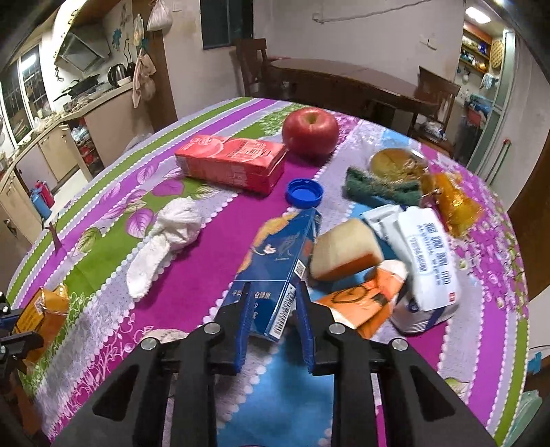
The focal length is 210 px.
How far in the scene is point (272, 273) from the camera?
5.09 inches

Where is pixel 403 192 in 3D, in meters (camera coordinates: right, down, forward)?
(0.142, -0.046, 0.199)

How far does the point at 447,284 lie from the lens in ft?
0.398

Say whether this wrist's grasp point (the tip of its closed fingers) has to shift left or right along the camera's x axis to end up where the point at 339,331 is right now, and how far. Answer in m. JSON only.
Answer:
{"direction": "right", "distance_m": 0.024}

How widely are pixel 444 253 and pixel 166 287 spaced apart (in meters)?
0.241

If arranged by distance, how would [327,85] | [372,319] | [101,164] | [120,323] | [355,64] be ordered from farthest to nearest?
[355,64], [101,164], [327,85], [120,323], [372,319]

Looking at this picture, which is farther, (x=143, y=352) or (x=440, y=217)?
(x=440, y=217)

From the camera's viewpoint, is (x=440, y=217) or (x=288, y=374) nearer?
(x=288, y=374)

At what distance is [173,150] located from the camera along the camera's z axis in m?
0.318

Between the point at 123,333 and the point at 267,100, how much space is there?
1.899 feet

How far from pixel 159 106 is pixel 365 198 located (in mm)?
1603

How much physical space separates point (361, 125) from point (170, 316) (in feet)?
1.557

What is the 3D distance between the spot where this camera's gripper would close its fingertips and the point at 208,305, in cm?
6.4

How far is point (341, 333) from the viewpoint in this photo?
73 mm

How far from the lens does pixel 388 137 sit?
363 millimetres

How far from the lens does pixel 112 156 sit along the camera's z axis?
3.762 ft

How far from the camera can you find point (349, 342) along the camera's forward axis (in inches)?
2.65

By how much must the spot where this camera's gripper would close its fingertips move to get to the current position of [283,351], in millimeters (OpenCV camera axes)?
(5, 47, 6)

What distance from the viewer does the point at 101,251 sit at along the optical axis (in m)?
0.186

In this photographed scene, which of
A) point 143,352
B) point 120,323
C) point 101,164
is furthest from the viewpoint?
point 101,164

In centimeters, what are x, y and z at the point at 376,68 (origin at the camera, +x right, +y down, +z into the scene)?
(94.8, -154.2, 133.2)

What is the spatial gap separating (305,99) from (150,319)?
1295 mm

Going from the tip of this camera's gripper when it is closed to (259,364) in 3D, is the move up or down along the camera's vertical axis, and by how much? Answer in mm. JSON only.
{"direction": "down", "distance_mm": 56}

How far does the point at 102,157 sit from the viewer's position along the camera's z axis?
1069 mm

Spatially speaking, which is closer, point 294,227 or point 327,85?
point 294,227

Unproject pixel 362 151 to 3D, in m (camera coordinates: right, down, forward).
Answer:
(0.146, -0.139, 0.311)

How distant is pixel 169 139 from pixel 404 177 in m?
0.408
